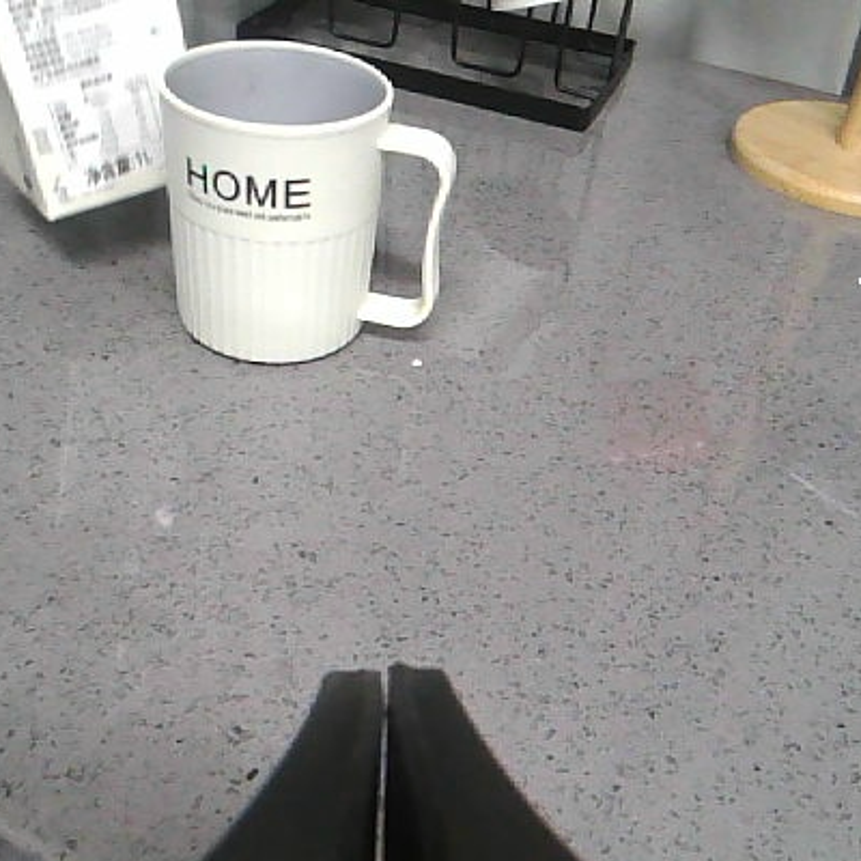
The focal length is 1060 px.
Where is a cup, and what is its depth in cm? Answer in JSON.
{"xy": [280, 130], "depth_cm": 35.1}
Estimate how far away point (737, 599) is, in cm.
33.8
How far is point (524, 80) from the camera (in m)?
0.67
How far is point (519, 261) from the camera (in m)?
0.49
